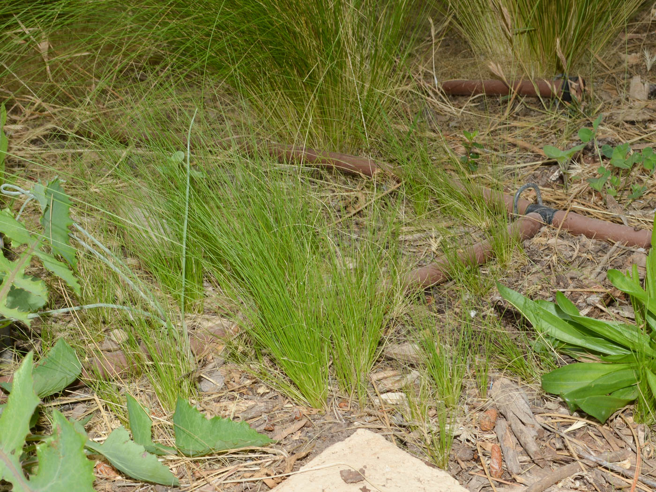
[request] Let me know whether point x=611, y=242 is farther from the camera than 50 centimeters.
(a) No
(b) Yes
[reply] (b)
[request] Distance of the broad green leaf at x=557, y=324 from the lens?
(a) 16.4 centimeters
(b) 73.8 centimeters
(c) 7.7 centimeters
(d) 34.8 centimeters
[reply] (b)
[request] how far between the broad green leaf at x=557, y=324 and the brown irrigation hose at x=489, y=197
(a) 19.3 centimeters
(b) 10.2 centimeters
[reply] (a)
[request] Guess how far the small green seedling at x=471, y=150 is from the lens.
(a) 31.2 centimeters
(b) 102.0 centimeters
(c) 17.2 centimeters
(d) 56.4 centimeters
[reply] (b)
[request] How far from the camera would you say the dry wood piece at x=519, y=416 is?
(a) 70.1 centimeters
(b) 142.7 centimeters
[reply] (a)
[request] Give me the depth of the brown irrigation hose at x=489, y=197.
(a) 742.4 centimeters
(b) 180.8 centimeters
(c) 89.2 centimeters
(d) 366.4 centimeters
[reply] (c)
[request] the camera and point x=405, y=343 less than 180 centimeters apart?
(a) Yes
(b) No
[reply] (a)
